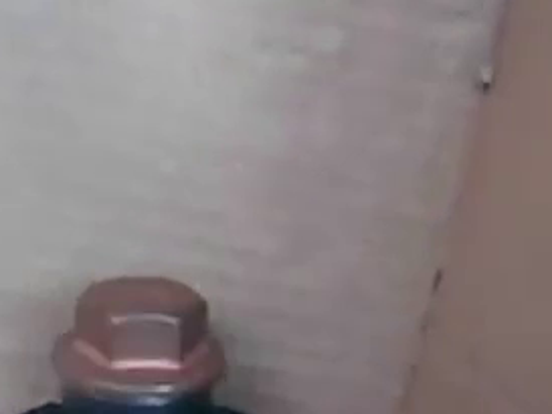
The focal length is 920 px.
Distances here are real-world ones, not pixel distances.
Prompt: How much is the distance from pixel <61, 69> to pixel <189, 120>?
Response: 1.9 centimetres

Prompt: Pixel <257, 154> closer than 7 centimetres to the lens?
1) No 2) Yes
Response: 1

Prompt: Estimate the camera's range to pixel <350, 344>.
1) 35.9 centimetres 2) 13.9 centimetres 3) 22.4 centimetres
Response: 2

